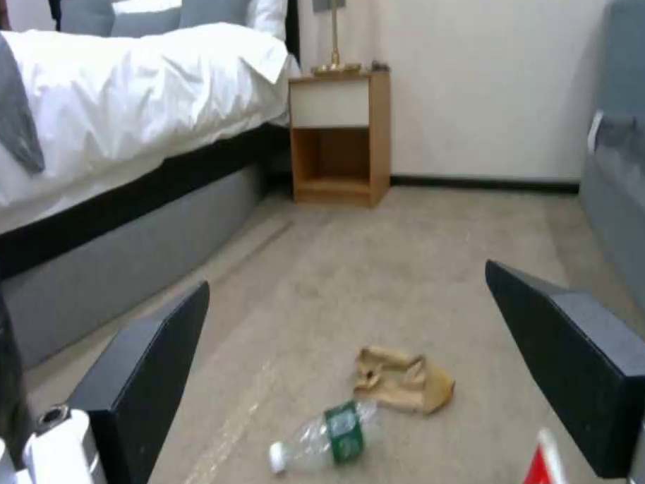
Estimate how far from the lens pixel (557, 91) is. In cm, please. It's 143.0 centimeters away.
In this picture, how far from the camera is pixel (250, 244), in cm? Estimated at 131.6 centimeters.
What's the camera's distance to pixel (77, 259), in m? Estimated at 0.846 meters.
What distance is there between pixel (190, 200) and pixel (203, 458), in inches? Around 28.3 inches.
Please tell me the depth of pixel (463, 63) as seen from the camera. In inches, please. Close to 60.8 inches.
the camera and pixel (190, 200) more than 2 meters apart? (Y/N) N
